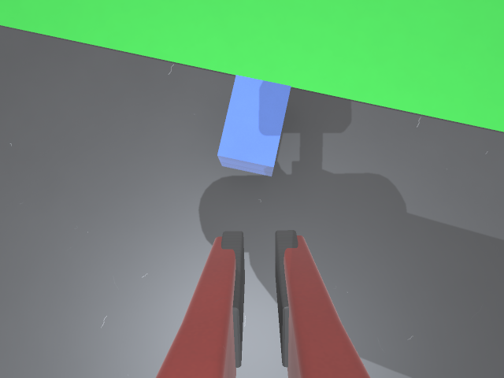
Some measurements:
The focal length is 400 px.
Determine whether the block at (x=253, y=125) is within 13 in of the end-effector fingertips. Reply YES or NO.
YES
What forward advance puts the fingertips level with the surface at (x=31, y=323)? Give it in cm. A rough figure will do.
13 cm
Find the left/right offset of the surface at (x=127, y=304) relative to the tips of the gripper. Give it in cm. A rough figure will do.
Left: 10 cm
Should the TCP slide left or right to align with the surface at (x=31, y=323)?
Left
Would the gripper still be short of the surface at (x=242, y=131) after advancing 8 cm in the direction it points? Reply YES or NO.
YES
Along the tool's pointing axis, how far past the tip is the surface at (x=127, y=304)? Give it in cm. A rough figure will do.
14 cm
